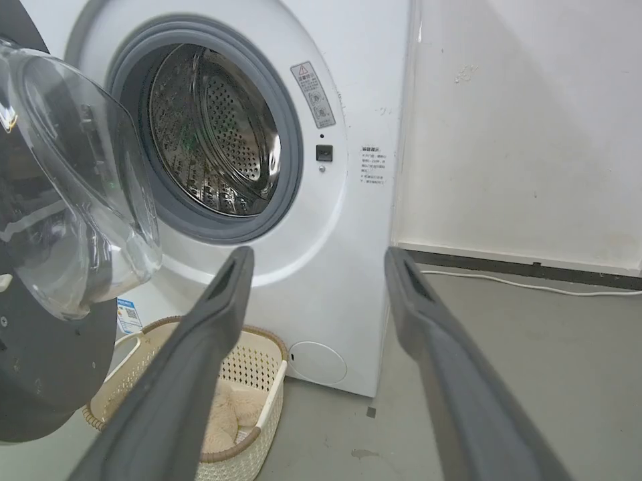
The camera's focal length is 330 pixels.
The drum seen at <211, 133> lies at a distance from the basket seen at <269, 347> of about 20 in.
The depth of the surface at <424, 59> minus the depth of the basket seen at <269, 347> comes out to 8 in.
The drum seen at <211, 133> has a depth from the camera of 31 in.
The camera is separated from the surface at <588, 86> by 29 in.
